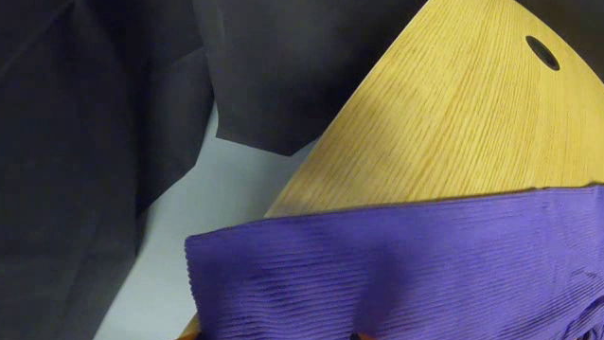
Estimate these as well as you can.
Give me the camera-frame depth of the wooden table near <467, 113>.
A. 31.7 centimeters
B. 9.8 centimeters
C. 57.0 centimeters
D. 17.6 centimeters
D.
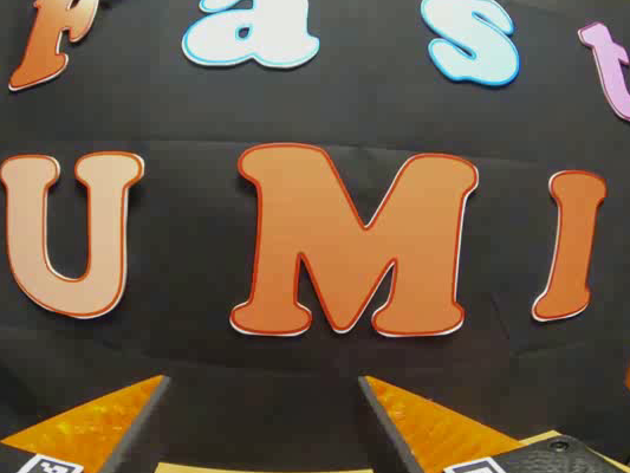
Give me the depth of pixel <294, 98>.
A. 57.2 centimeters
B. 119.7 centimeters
A.
